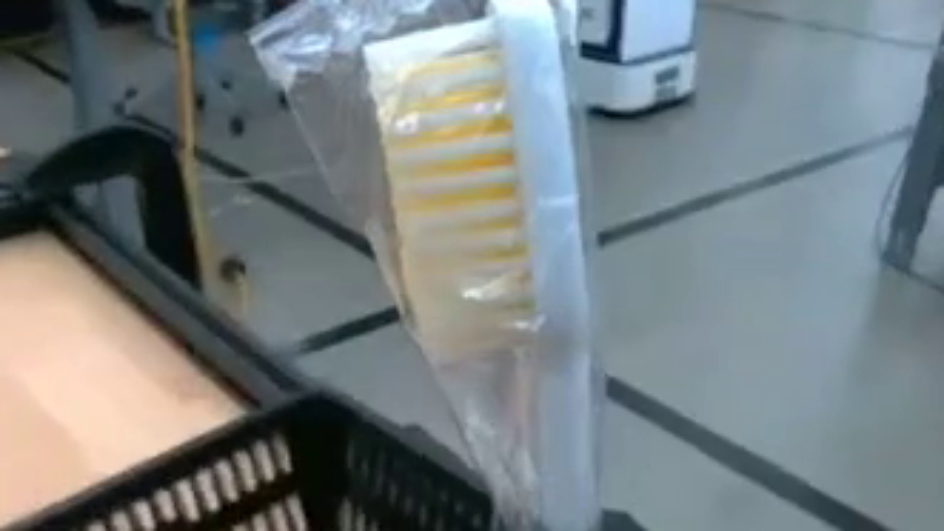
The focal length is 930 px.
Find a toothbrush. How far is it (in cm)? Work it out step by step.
Pixel: (463, 78)
Endpoints: (403, 293), (585, 272)
Apparent span = √((585 - 403)² + (293 - 272)²) = 183 px
Physical span ≈ 1.9 cm
Distance from the camera = focal length · physical span / apparent span = 930 · 1.9 / 183 = 9.7 cm
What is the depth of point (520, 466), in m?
0.10
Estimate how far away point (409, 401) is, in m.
1.88
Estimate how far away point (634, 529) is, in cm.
10.0
